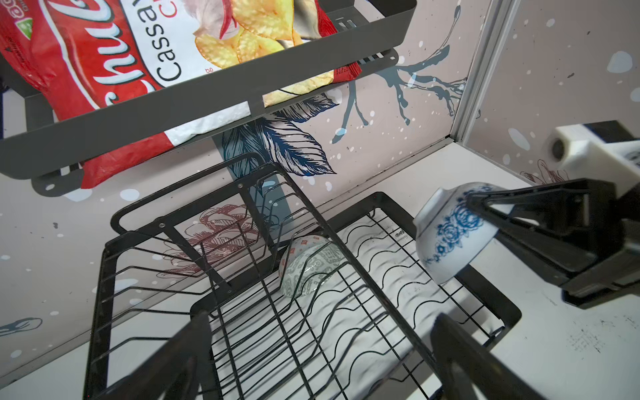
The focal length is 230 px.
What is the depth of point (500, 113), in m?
0.592
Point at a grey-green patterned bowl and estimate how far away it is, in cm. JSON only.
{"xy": [314, 271], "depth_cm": 43.1}
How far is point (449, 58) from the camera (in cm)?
53.4
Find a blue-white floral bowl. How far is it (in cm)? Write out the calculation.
Position in the image: (454, 234)
Opposite edges: (430, 198), (482, 248)
Span in pixels = √((482 - 430)² + (248 - 198)²) = 72 px
Real span ≈ 6.6 cm
Distance from the camera = focal length · real span / span in pixels = 230 · 6.6 / 72 = 21.1 cm
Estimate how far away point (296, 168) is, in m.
0.506
